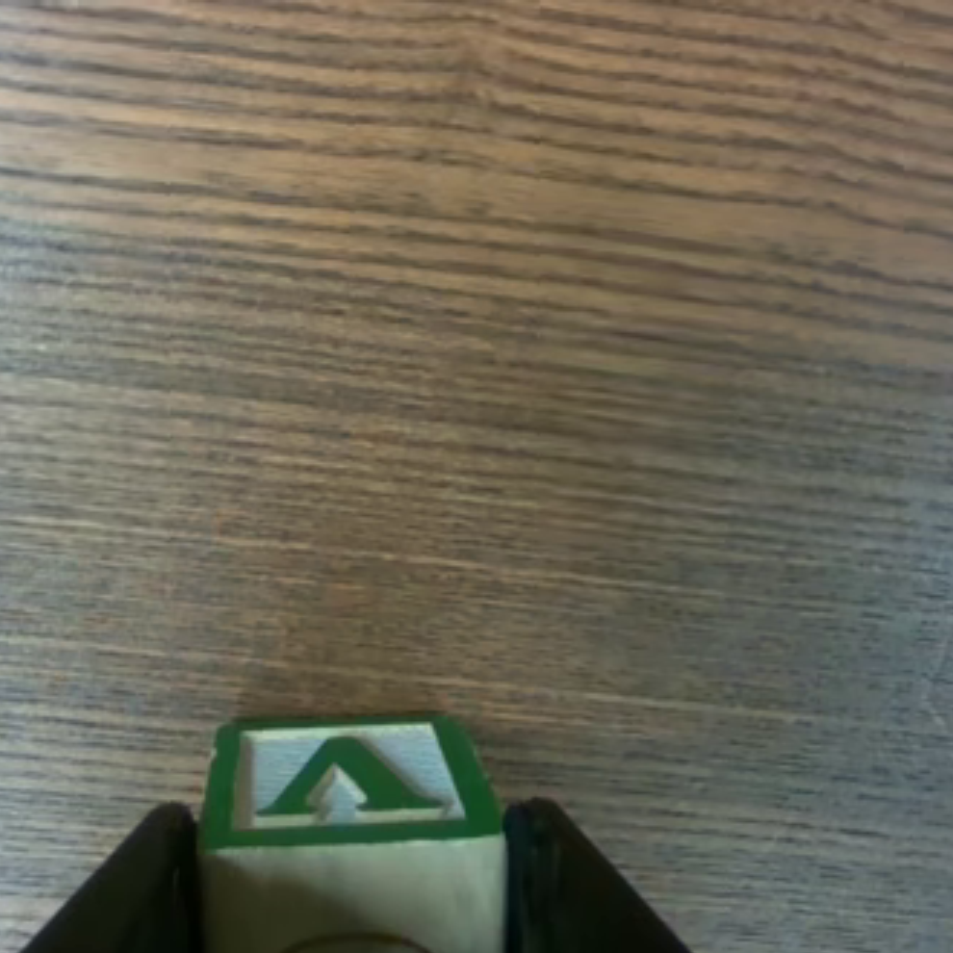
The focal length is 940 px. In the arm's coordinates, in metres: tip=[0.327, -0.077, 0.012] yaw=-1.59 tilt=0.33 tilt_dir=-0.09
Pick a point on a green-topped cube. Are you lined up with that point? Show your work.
Green-topped cube: at (356, 885)
Where the gripper would land: (348, 853)
Error right in the picture ≈ 0.000 m
Error up in the picture ≈ 0.002 m
Picture right, in the arm's axes = (cos(yaw), sin(yaw)) = (cos(-1.59), sin(-1.59)) = (-0.019, -1.000)
Picture up, in the arm's axes = (-sin(yaw), cos(yaw)) = (1.000, -0.019)
Move = error right × picture right + error up × picture up = 0.000 × (-0.019, -1.000) + 0.002 × (1.000, -0.019) = (0.002, 0.000) m
New position = tip + move = (0.327, -0.077) + (0.002, 0.000) = (0.329, -0.077) m
Distance to move = √(0.002² + 0.000²) = 0.002 m
Lined up (within 0.02 m)? 0.002 < 0.02, so yes
